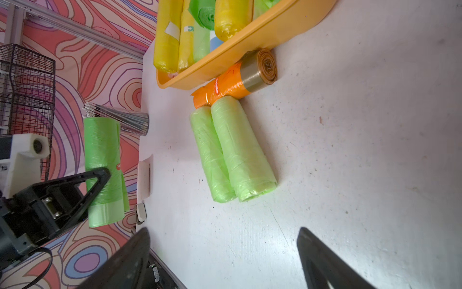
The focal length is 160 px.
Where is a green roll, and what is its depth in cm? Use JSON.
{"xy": [252, 179], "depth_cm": 19.1}
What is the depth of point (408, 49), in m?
0.135
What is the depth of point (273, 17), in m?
0.155
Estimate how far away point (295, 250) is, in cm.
19.2
